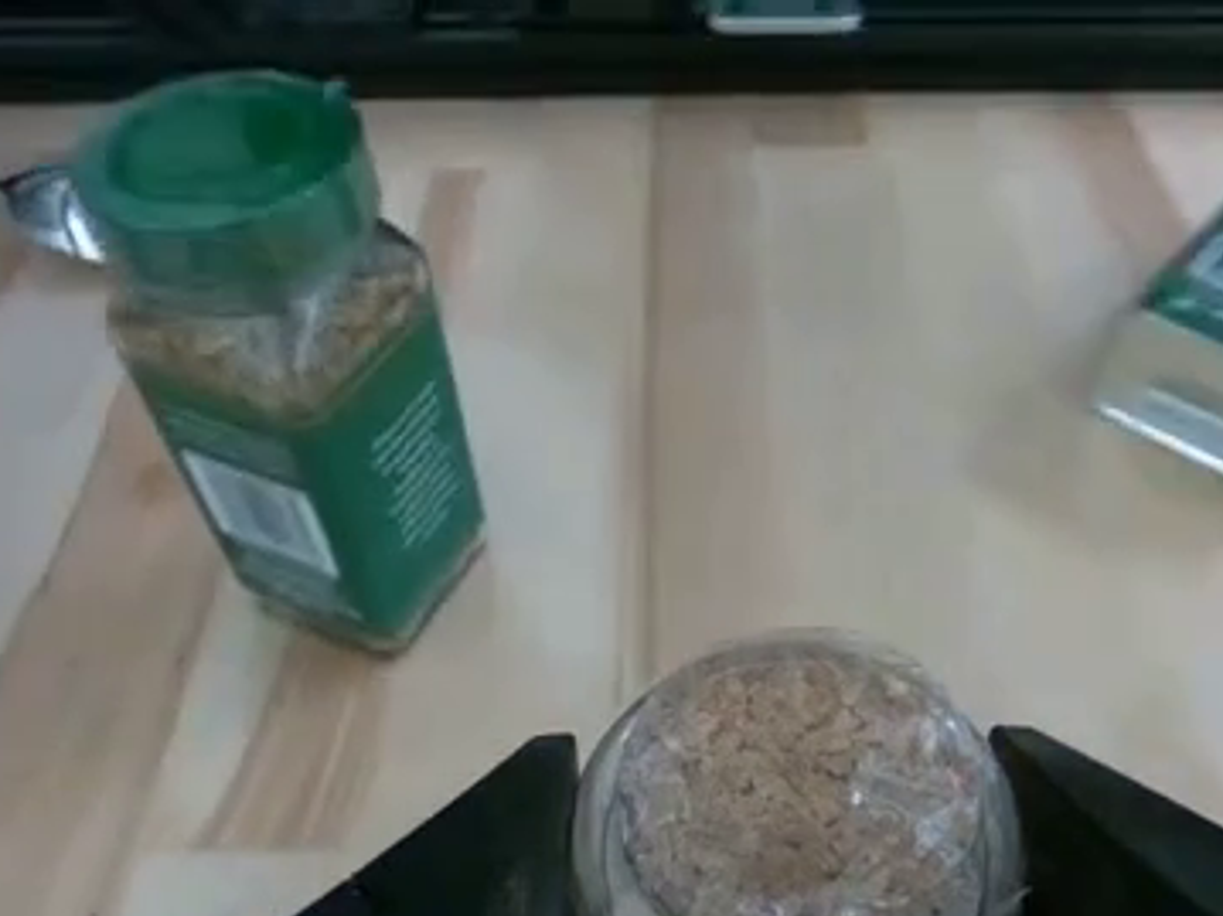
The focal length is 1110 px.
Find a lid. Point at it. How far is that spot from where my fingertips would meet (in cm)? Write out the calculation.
Where the fingertips would meet: pixel (808, 797), depth ≈ 10.9 cm
Lid: pixel (223, 168), depth ≈ 16.6 cm
Ahead = object depth - fingertip depth = 16.6 - 10.9 = 5.7 cm
Right of the fingertips ≈ -8.2 cm
Down from the fingertips ≈ -8.5 cm
Total distance = √(ahead² + right² + down²) = √(5.7² + (-8.2)² + (-8.5)²) = 13.1 cm
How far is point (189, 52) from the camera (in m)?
0.37
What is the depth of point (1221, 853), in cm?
8.0
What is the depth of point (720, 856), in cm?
8.5
